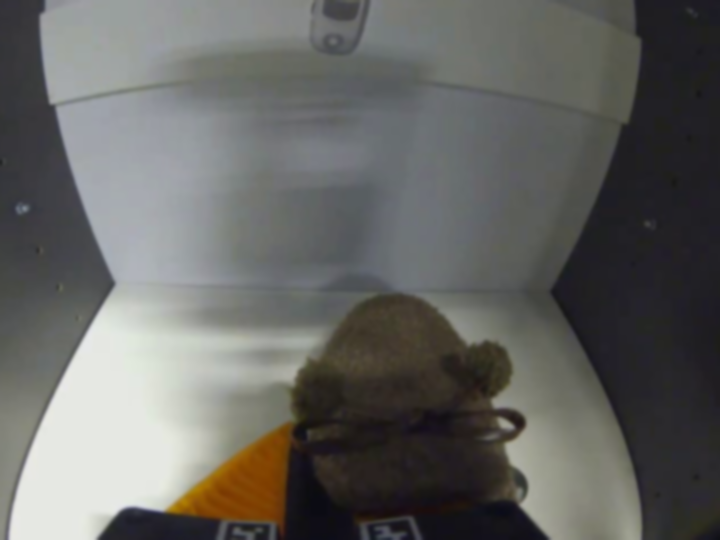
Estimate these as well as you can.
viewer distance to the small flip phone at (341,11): 5 inches
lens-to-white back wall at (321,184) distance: 8 inches
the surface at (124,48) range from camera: 5 inches
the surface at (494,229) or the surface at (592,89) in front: the surface at (592,89)
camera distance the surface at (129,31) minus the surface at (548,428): -2 inches
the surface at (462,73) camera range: 6 inches
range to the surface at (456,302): 11 inches
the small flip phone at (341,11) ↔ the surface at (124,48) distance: 5 inches
